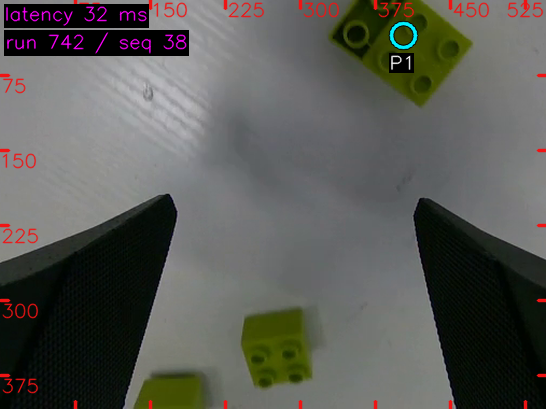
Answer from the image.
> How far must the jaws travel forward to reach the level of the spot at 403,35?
Approximately 4.6 centimetres
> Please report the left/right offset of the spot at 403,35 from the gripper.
Right: 3.8 centimetres
